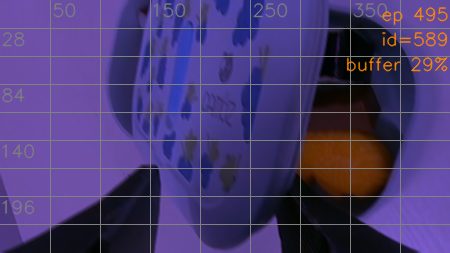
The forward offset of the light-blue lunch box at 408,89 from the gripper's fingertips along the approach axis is 68 mm.
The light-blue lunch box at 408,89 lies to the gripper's right.
